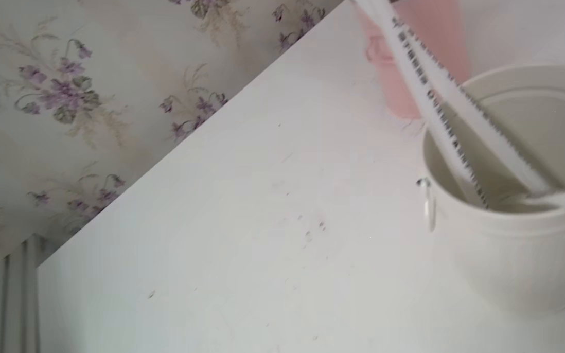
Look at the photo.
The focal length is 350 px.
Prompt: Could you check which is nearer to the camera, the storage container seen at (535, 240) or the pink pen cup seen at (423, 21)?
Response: the storage container

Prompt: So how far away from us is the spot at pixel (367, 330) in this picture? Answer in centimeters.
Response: 24.3 centimeters

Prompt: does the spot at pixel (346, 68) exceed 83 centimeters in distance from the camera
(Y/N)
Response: N

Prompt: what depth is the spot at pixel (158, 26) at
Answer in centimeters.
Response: 55.6 centimeters

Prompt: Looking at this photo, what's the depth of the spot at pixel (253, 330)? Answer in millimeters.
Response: 296 millimeters

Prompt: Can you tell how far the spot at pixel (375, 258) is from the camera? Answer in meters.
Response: 0.274 meters

